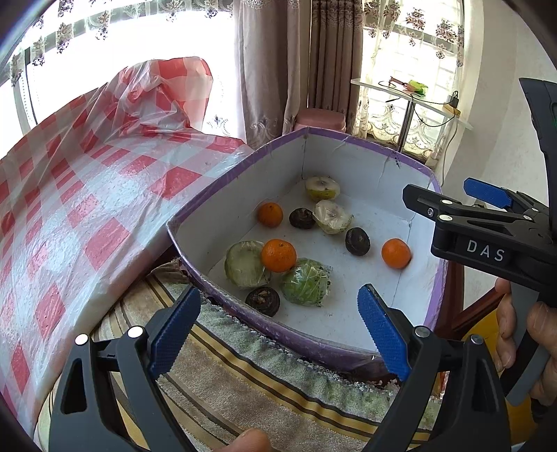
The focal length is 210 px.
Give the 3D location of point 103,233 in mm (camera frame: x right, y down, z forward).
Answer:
(-202, 2, 185)

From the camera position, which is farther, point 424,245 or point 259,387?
point 424,245

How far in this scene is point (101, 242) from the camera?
6.91 inches

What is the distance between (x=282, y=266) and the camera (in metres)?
0.244

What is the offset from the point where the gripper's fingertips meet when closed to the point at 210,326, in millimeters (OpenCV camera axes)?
(-50, 35, 11)

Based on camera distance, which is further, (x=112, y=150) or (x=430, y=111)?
(x=430, y=111)

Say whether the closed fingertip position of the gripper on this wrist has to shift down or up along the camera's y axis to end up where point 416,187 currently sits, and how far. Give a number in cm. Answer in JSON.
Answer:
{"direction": "up", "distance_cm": 6.6}

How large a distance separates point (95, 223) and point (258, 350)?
0.241 m

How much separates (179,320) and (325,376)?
10.4 centimetres

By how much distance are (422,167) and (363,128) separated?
1.502 m

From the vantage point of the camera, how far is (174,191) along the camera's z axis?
0.750 ft

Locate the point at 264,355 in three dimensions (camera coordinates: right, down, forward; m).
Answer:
(-0.010, 0.085, 0.129)

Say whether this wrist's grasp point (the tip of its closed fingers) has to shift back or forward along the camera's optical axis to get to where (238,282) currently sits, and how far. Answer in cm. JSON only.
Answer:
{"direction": "forward", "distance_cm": 11.2}

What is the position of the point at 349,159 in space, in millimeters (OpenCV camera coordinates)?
(126, -129, 360)

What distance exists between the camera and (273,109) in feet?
3.293

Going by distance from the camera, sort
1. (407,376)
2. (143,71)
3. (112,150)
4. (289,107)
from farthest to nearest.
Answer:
(289,107)
(112,150)
(143,71)
(407,376)

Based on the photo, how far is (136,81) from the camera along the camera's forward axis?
28.8 centimetres

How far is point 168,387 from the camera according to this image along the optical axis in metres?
0.092

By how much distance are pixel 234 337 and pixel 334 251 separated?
211 mm

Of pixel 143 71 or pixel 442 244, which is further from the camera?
pixel 143 71

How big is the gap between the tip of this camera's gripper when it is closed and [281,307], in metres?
0.133

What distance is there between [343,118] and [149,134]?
1060 mm

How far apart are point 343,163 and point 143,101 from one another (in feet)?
1.419

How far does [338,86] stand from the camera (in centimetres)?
118.3

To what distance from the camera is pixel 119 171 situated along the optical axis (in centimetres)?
27.3

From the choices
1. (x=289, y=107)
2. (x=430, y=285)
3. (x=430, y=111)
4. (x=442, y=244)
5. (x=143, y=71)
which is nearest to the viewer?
(x=442, y=244)

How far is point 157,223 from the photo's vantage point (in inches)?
7.67
